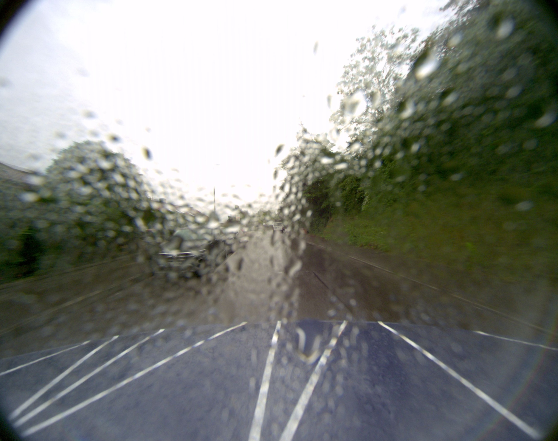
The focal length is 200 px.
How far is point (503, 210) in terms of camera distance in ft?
15.5

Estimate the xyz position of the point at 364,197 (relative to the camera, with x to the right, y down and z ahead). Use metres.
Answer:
(4.94, -1.45, 11.49)

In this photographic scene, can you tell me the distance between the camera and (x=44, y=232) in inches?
179

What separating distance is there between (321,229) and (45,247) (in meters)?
18.2

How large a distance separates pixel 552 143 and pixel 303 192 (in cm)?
1582

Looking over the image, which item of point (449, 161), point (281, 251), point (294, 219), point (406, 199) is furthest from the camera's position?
point (294, 219)

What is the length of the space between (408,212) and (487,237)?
3082 mm

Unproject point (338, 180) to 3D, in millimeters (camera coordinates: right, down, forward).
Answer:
(4267, -3059, 14296)

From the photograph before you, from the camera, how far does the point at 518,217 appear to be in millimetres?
4322

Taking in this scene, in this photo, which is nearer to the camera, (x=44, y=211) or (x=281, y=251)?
(x=44, y=211)

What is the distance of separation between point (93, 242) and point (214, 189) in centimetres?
1509

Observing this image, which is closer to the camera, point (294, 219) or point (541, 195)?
point (541, 195)

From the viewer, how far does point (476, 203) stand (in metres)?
5.40

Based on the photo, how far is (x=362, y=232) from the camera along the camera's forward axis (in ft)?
35.2

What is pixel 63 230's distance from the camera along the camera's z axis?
491cm

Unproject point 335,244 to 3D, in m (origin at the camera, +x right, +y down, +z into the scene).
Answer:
(3.70, 1.45, 13.06)

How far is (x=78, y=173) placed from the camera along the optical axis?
629 centimetres

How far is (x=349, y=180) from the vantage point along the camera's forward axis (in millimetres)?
13066

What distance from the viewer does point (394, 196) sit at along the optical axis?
8.77 metres

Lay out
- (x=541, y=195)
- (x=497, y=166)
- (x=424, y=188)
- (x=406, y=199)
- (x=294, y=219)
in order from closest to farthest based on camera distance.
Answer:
1. (x=541, y=195)
2. (x=497, y=166)
3. (x=424, y=188)
4. (x=406, y=199)
5. (x=294, y=219)

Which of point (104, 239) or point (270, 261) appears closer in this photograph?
point (104, 239)

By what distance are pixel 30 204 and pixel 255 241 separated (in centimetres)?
1531

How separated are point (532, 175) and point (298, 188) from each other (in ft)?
58.1
